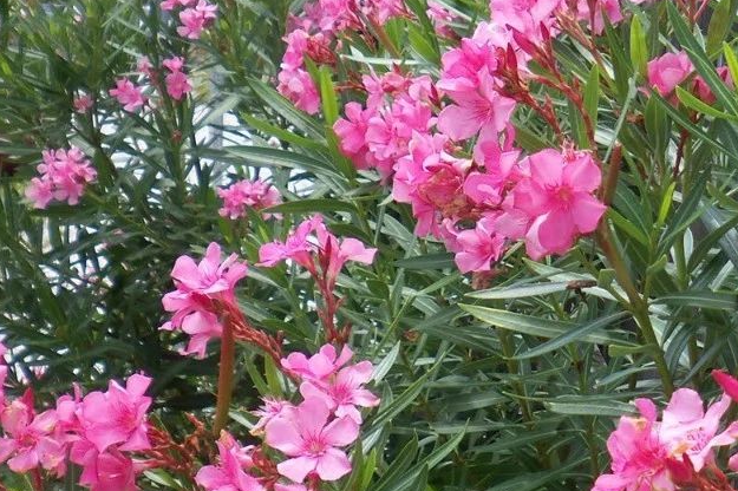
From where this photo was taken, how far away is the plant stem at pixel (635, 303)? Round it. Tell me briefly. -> 1.3 m or so.
